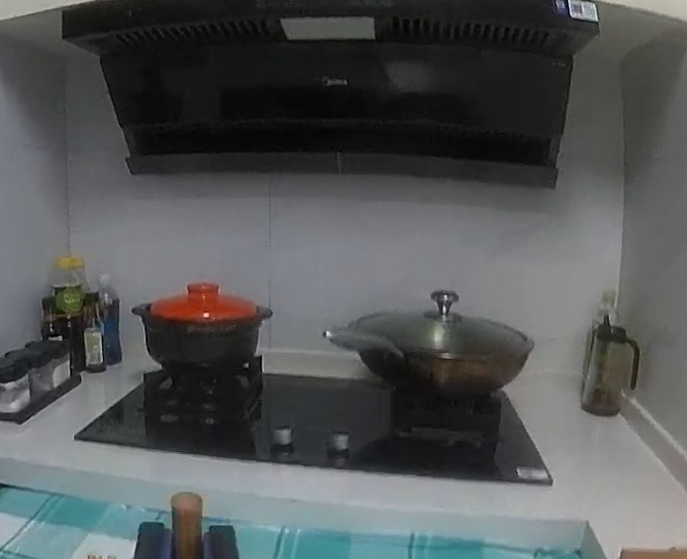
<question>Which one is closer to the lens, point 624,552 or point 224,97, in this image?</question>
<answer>point 624,552</answer>
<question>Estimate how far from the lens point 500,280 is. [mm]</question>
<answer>1283</answer>
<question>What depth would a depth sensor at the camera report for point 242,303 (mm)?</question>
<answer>1074</answer>
